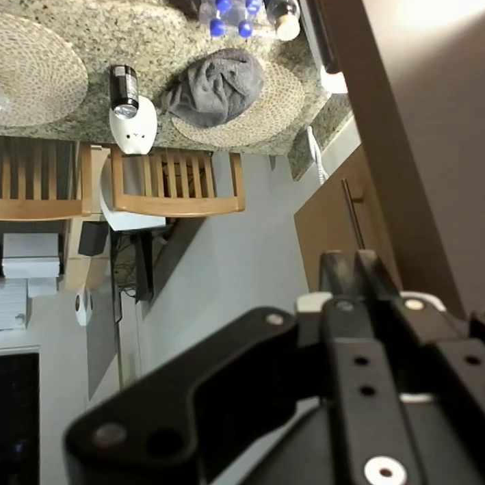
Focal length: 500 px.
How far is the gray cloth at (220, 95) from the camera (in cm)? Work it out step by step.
Actual span: about 18.2 cm
Endpoints: (192, 64), (239, 115)
Apparent span = sqrt((239 - 192)^2 + (115 - 64)^2) = 69 px
Depth = focal length * actual span / apparent span = 500 * 18.2 / 69 = 131.9 cm
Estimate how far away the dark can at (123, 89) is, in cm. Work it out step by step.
Actual span: about 12.8 cm
Endpoints: (123, 65), (124, 118)
Apparent span = sqrt((124 - 123)^2 + (118 - 65)^2) = 53 px
Depth = focal length * actual span / apparent span = 500 * 12.8 / 53 = 120.8 cm
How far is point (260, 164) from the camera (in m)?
1.971
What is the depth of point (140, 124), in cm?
125.5
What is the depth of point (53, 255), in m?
4.011
